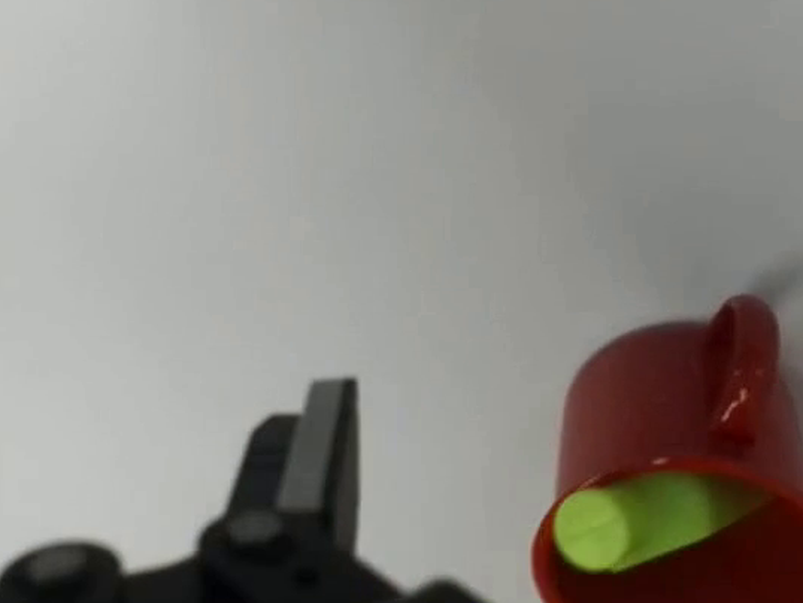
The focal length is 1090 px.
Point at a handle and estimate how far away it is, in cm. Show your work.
Location: (739, 339)
Edges: (705, 370), (778, 370)
Size in the image = 778 - 705 = 73 px
True size ≈ 2.3 cm
Distance = focal length * true size / size in the image = 1090 * 2.3 / 73 = 34.3 cm
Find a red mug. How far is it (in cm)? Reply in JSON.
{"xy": [679, 406], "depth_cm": 34.1}
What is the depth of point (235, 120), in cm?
37.1
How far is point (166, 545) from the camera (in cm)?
49.3
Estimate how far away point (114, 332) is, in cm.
43.0
